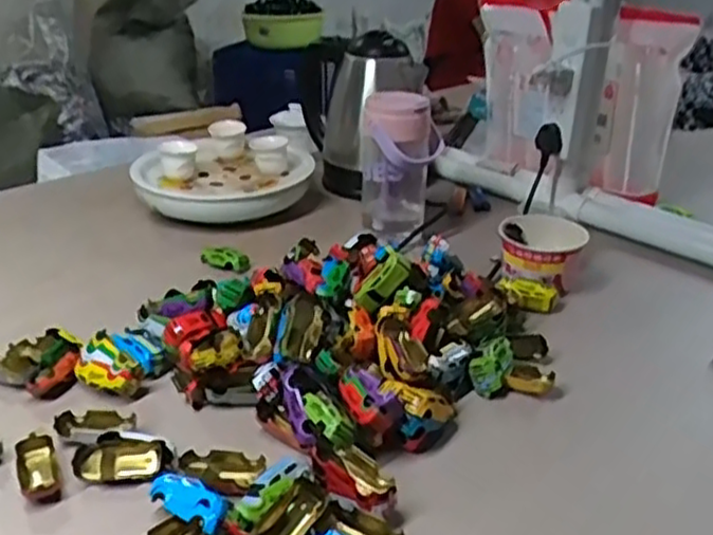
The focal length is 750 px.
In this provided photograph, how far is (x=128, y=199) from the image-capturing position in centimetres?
96.2

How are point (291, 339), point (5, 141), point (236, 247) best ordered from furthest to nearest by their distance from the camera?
1. point (5, 141)
2. point (236, 247)
3. point (291, 339)

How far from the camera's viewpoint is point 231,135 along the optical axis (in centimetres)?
107.6

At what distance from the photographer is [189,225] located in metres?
0.966

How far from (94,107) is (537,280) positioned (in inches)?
74.75

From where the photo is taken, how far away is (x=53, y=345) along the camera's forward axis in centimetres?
69.8

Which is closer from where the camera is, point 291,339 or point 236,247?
point 291,339

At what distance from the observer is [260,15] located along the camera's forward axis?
2286 millimetres

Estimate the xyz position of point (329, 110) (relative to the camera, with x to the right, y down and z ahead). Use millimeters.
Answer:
(-40, -235, 1120)

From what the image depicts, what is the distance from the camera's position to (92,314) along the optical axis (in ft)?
2.431

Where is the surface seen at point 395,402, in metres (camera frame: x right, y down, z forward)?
(0.029, 0.103, 0.569)

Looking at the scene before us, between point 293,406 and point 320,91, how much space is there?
25.32 inches

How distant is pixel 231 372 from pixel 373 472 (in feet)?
0.587

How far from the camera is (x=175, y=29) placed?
238.8 centimetres

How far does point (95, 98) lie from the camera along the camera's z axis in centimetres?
233.4

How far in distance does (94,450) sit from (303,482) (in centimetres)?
17.7

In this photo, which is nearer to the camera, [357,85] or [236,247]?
[236,247]

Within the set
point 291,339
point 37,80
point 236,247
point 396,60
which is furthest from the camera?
point 37,80

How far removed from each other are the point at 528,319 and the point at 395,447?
245 mm

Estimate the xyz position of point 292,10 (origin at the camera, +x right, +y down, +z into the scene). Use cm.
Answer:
(-19.5, -78.6, 228.0)

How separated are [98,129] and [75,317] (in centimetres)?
176.4

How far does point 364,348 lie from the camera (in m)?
0.664

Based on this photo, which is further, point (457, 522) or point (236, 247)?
point (236, 247)
